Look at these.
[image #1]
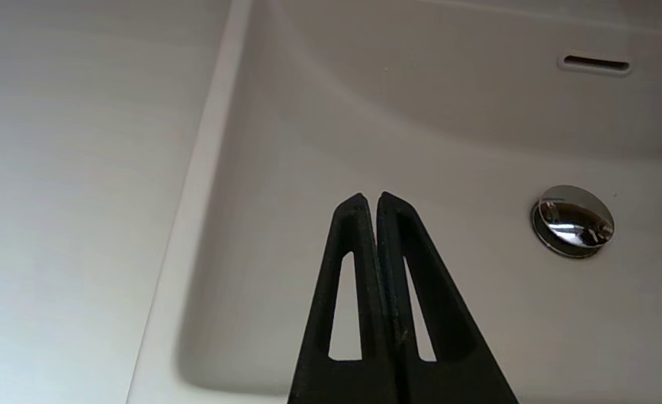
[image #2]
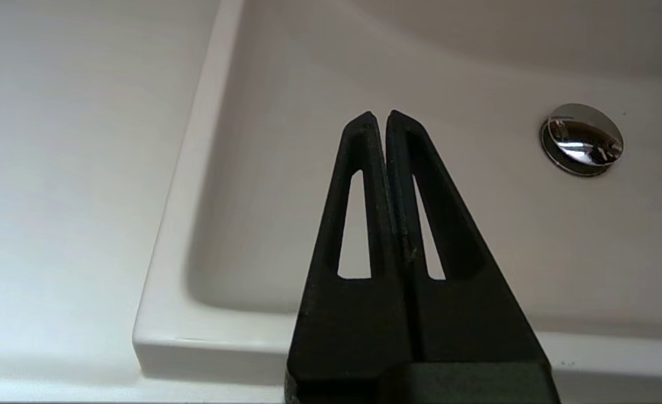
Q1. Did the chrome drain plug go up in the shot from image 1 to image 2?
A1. Yes.

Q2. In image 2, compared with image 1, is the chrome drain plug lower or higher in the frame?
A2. Higher.

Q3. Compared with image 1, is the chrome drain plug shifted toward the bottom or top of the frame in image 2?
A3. Top.

